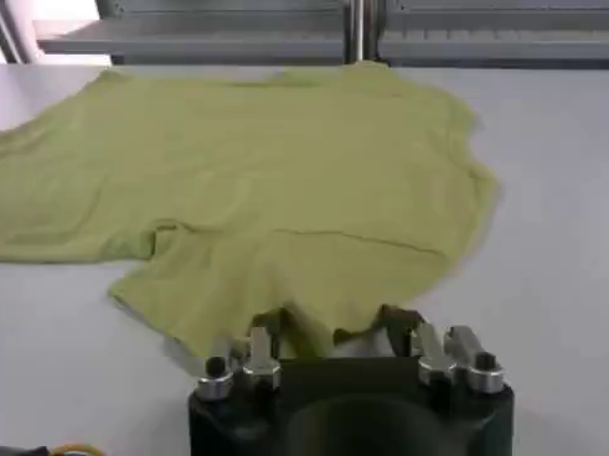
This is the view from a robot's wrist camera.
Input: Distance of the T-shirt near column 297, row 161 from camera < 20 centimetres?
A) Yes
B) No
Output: B) No
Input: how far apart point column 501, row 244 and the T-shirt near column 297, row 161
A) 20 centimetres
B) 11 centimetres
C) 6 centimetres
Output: A) 20 centimetres
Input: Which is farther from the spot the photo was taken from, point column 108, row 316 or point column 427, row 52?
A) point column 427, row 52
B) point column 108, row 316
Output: A) point column 427, row 52
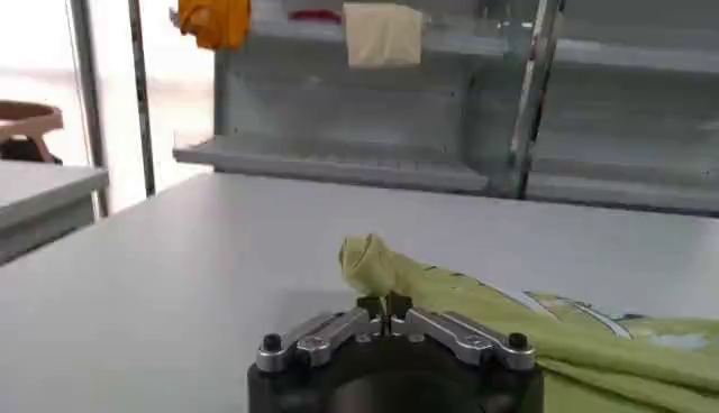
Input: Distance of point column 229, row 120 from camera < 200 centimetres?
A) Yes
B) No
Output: A) Yes
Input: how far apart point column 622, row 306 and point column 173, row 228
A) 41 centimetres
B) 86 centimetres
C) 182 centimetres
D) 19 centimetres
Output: A) 41 centimetres
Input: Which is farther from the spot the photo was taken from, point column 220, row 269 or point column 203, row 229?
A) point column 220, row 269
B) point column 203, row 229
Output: B) point column 203, row 229
